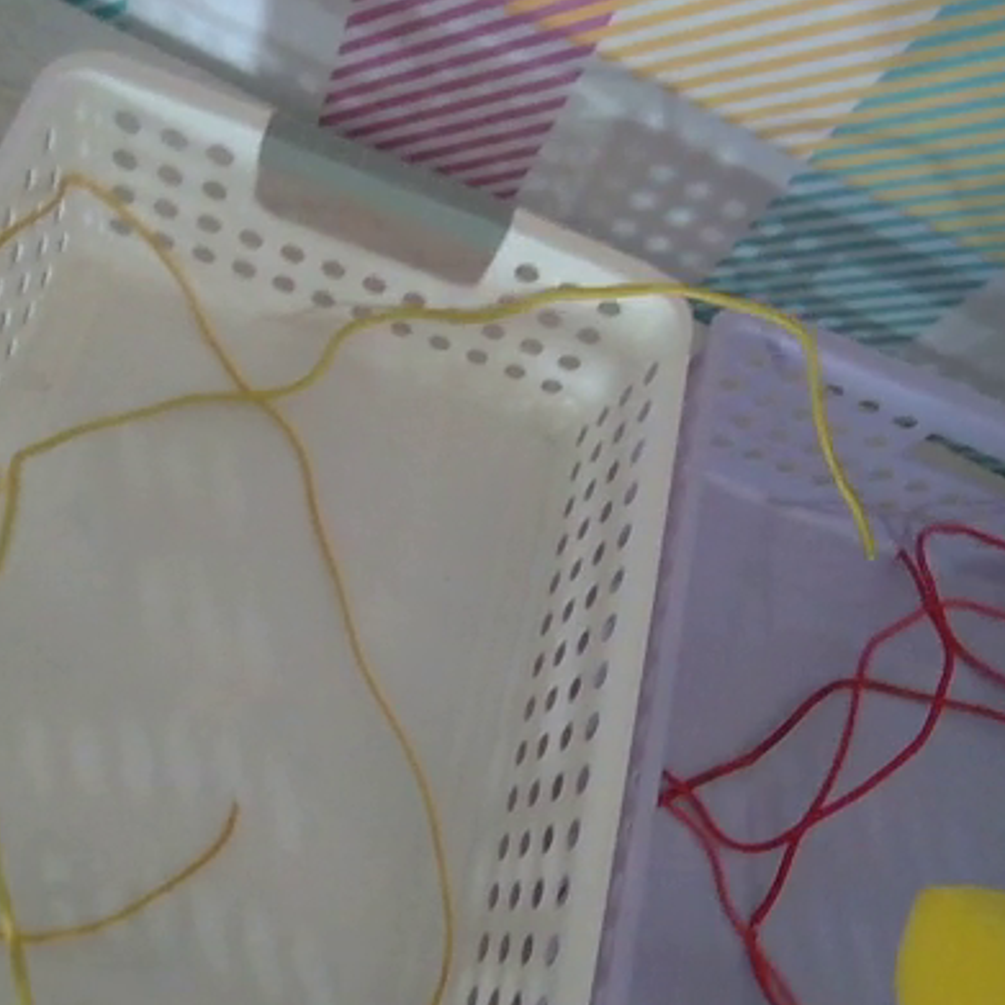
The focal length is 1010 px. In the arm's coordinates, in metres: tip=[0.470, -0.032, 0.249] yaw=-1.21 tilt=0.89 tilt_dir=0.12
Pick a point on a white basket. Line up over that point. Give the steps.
White basket: at (607, 587)
Going straight down, the gripper lands at: (170, 976)
Gap right in the picture ≈ 0.113 m
Gap up in the picture ≈ 0.106 m
Picture right, in the arm's axes = (cos(yaw), sin(yaw)) = (cos(-1.21), sin(-1.21)) = (0.353, -0.936)
Picture up, in the arm's axes = (-sin(yaw), cos(yaw)) = (0.936, 0.353)
Move = gap right × picture right + gap up × picture up = 0.113 × (0.353, -0.936) + 0.106 × (0.936, 0.353) = (0.139, -0.068) m
New position = tip + move = (0.470, -0.032) + (0.139, -0.068) = (0.609, -0.100) m
Distance to move = √(0.139² + (-0.068)²) = 0.155 m
Lined up before moving (within 0.02 m)? 0.155 ≥ 0.02, so no
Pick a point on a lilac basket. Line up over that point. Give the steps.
Lilac basket: at (980, 831)
Going straight down, the gripper lands at: (170, 976)
Gap right in the picture ≈ 0.292 m
Gap up in the picture ≈ 0.049 m
Picture right, in the arm's axes = (cos(yaw), sin(yaw)) = (cos(-1.21), sin(-1.21)) = (0.353, -0.936)
Picture up, in the arm's axes = (-sin(yaw), cos(yaw)) = (0.936, 0.353)
Move = gap right × picture right + gap up × picture up = 0.292 × (0.353, -0.936) + 0.049 × (0.936, 0.353) = (0.149, -0.256) m
New position = tip + move = (0.470, -0.032) + (0.149, -0.256) = (0.619, -0.288) m
Distance to move = √(0.149² + (-0.256)²) = 0.296 m
Lined up before moving (within 0.02 m)? 0.296 ≥ 0.02, so no
